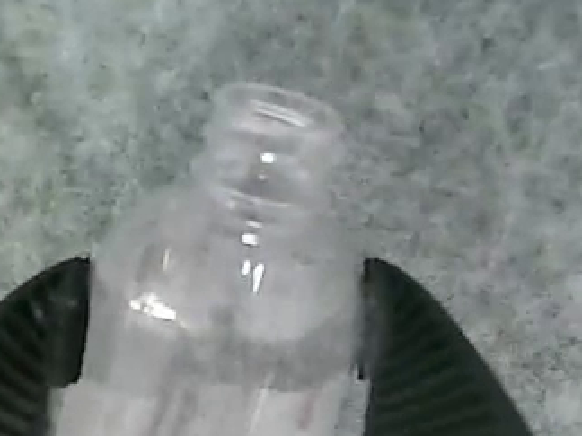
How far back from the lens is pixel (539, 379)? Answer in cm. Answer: 15.3 cm from the camera.
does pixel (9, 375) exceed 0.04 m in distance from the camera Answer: yes
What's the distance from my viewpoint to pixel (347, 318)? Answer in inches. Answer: That's 5.4 in.
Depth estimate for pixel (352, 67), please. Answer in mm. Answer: Approximately 131 mm.
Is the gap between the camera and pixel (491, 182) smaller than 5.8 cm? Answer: no
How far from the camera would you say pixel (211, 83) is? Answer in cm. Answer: Roughly 13.0 cm.
